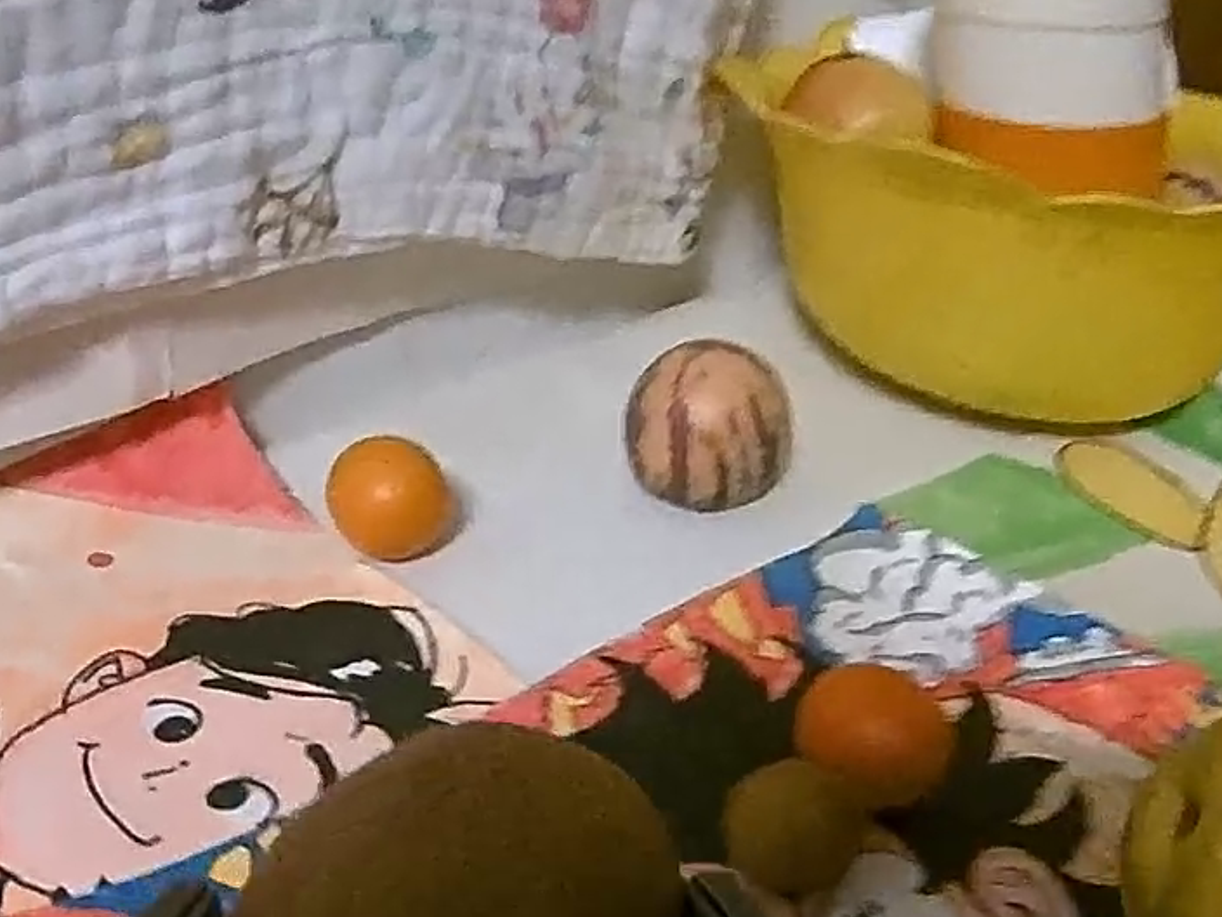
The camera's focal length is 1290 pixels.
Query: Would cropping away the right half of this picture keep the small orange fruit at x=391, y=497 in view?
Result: yes
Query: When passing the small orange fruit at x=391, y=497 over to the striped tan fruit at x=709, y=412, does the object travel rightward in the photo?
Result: yes
